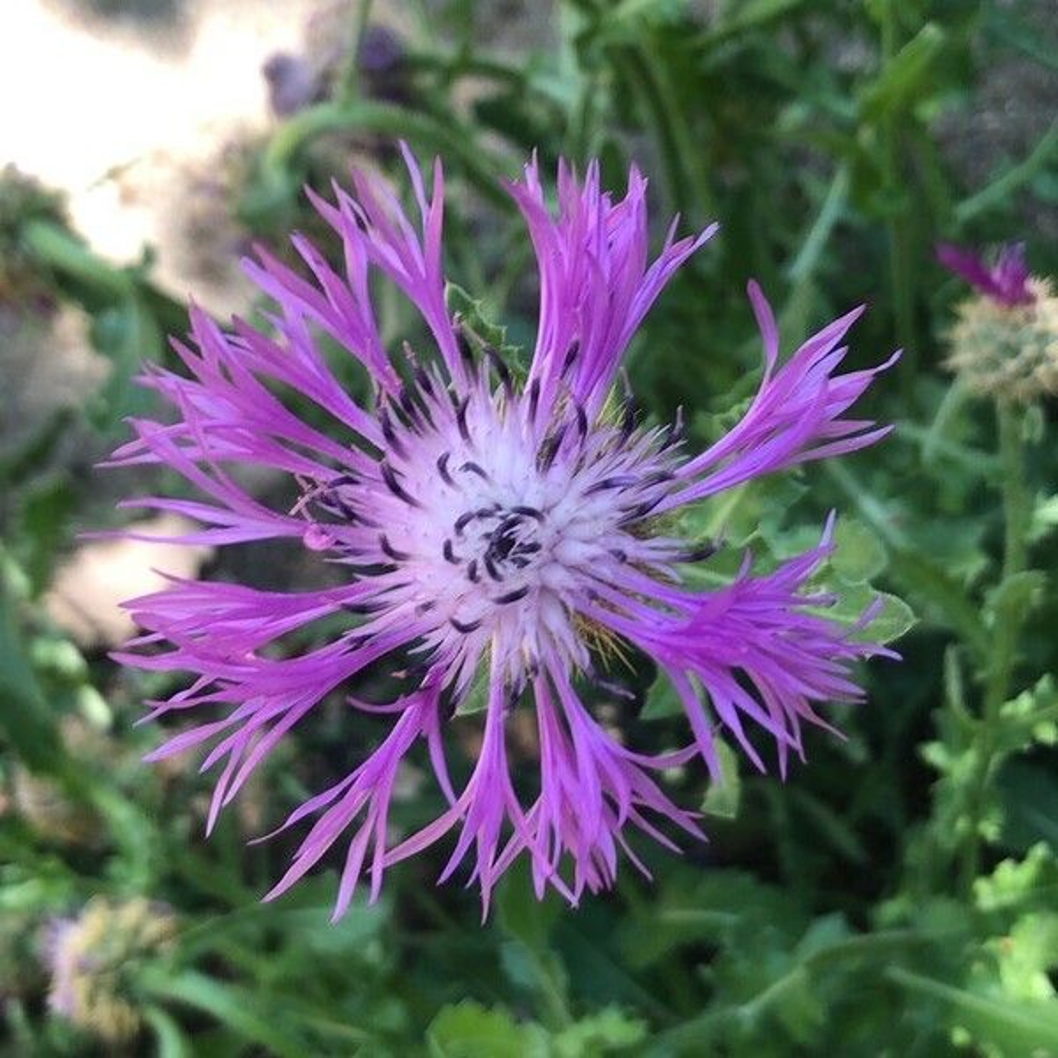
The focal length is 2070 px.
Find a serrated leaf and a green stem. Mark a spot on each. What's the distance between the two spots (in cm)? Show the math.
Serrated leaf: pixel (879, 623), depth: about 17.4 cm
Green stem: pixel (998, 633), depth: about 20.0 cm
Gap in the image plane: about 1.6 cm
Depth gap = 20.0 - 17.4 = 2.6 cm
Total distance = sqrt(gap in the image plane^2 + depth gap^2) = sqrt(1.6^2 + 2.6^2) = 3.1 cm
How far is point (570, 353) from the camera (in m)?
0.180
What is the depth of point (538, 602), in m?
0.178
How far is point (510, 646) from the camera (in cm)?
17.8
